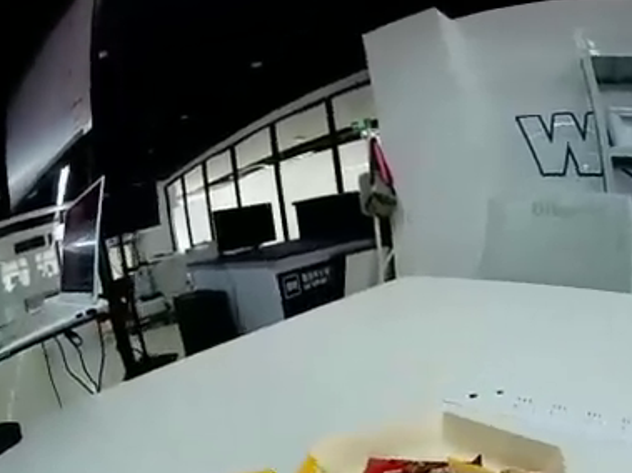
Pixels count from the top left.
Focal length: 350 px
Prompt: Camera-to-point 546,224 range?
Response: Close to 0.8 metres.

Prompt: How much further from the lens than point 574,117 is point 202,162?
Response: The gap is 3.5 metres.

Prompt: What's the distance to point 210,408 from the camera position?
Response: I'd estimate 0.4 metres.

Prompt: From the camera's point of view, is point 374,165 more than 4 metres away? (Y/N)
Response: N.

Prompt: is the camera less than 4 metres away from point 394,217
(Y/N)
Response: Y.

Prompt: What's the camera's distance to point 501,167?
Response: Close to 2.2 metres.

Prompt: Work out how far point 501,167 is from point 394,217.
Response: It's about 0.9 metres.

